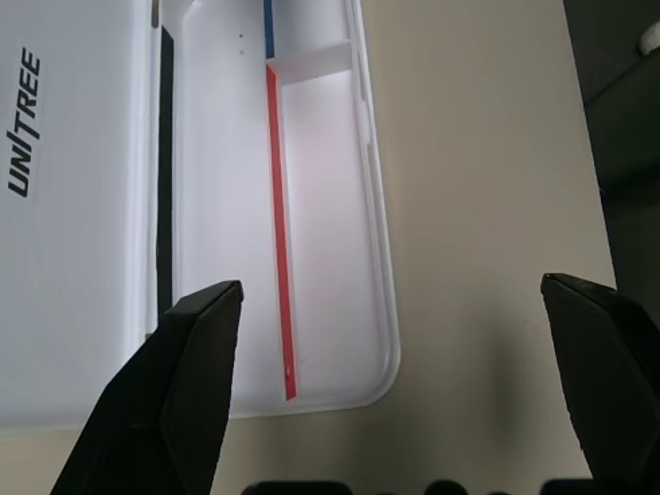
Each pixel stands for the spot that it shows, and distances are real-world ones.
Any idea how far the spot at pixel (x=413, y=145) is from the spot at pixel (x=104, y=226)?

11.7 centimetres

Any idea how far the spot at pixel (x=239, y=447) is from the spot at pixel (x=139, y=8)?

18.6 centimetres

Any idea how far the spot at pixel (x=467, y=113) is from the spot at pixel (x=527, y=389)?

10.3 centimetres

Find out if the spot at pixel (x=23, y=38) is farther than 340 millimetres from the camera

No

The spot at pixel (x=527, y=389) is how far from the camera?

16.5 centimetres

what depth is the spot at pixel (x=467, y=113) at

20.1 centimetres

